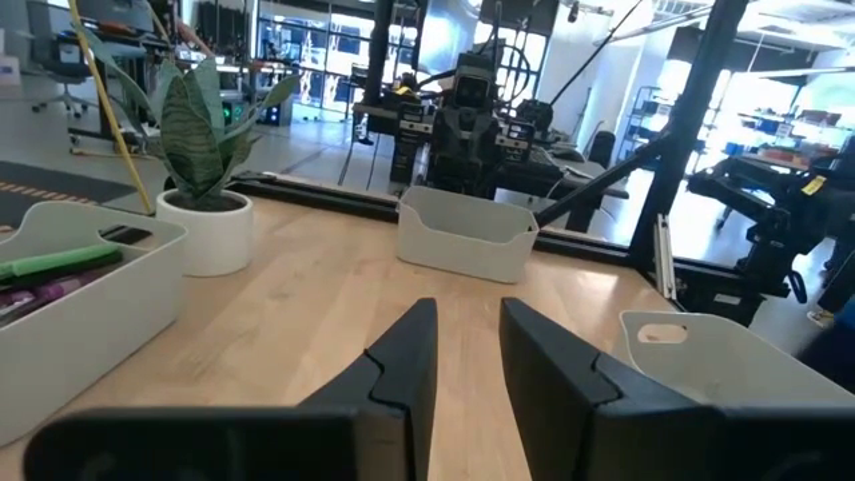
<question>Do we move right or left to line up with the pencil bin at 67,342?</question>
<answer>Left.</answer>
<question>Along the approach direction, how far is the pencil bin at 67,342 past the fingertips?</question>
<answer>13.0cm.</answer>
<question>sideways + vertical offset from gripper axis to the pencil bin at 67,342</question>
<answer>23.5cm to the left, 9.2cm down.</answer>
